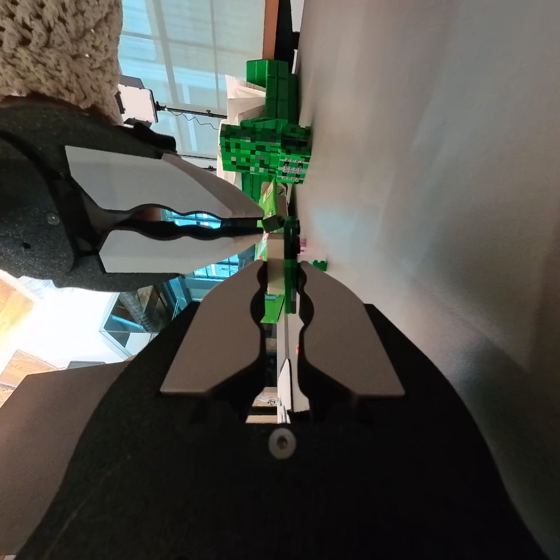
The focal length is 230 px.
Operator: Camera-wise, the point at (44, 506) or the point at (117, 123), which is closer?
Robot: point at (117, 123)
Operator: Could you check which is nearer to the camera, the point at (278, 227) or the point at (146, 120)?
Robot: point at (278, 227)
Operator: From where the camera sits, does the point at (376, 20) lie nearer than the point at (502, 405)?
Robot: No
